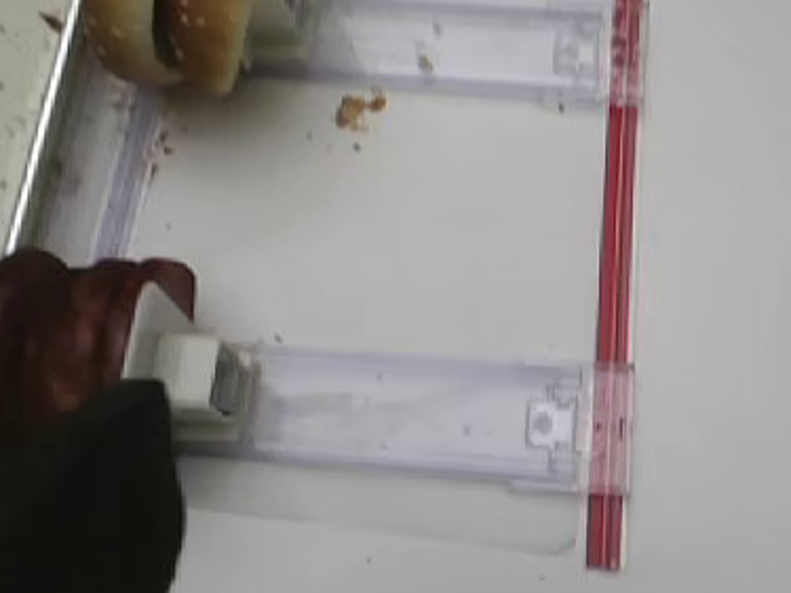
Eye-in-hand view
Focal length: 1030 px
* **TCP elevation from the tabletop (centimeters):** 20
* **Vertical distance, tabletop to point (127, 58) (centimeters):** 5
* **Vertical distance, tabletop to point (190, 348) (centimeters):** 4
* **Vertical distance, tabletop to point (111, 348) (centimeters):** 6
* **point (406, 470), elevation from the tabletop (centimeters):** 0
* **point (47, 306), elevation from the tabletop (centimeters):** 6
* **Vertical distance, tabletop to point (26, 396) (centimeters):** 6
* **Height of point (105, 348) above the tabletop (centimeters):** 6
